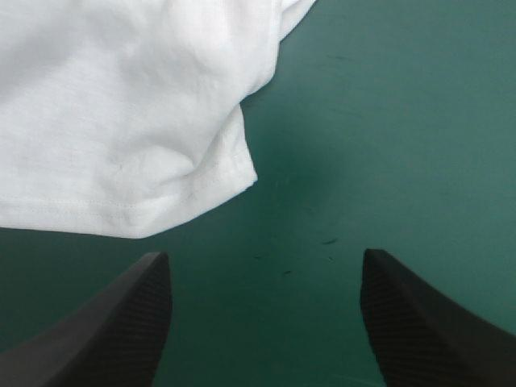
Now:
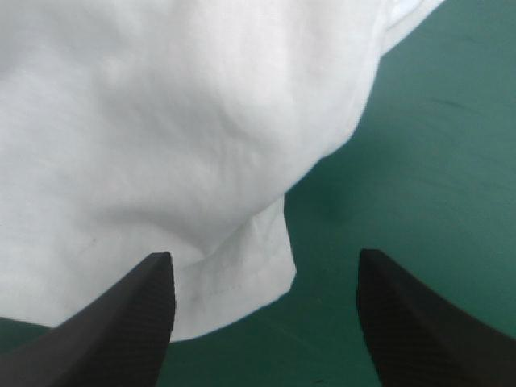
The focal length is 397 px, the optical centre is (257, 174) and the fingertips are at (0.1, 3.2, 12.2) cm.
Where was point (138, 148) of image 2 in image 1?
[147, 97]
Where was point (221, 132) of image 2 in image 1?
[195, 71]
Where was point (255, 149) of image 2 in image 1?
[215, 78]
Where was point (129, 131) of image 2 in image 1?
[141, 87]
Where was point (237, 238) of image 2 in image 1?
[213, 149]
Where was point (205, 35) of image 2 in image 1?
[181, 15]
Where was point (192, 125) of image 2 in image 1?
[178, 71]
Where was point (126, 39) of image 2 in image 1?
[137, 29]
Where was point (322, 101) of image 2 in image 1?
[250, 45]
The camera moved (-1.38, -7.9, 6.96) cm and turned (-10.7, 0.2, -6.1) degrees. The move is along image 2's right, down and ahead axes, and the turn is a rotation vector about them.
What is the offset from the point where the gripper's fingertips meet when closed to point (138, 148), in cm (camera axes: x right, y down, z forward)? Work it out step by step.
Same point in image 1: (147, 97)
Lens distortion: small
With the camera's turn undone = (147, 97) rotated by (10.7, -0.2, 6.1) degrees = (152, 4)
Disparity in y = 4 - 148 = -144 px
Pixels from centre = 4 - 174 = -170 px
Depth = (focal length · move down - pixels from centre · move ahead) / disparity = (397 · (-7.9) - (-170) · 6.96) / (-144) = (-3136.3 - (-1183.2)) / (-144) = -1953.1 / (-144) = 13.6 cm
Right of the camera = (x - centre x) · depth / focal length = (138 - 257) · 13.6 / 397 = -4.1 cm
Down from the camera = (y - centre y) · depth / focal length = (148 - 174) · 13.6 / 397 = -0.9 cm
From the fingertips = (right, down, depth) - fingertips = (-4.1, -0.9, 13.6) - (0.1, 3.2, 12.2) = (-4.2, -4.1, 1.4) cm
Between the fingers? no
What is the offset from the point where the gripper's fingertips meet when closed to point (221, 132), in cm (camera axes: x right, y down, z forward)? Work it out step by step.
Same point in image 1: (195, 71)
Lens distortion: small
With the camera's turn undone = (195, 71) rotated by (10.7, -0.2, 6.1) degrees = (205, -20)
Disparity in y = -20 - 132 = -152 px
Pixels from centre = -20 - 174 = -194 px
Depth = (focal length · move down - pixels from centre · move ahead) / disparity = (397 · (-7.9) - (-194) · 6.96) / (-152) = (-3136.3 - (-1350.24)) / (-152) = -1786.06 / (-152) = 11.8 cm
Right of the camera = (x - centre x) · depth / focal length = (221 - 257) · 11.8 / 397 = -1.1 cm
Down from the camera = (y - centre y) · depth / focal length = (132 - 174) · 11.8 / 397 = -1.2 cm
From the fingertips = (right, down, depth) - fingertips = (-1.1, -1.2, 11.8) - (0.1, 3.2, 12.2) = (-1.2, -4.4, -0.4) cm
Between the fingers? no
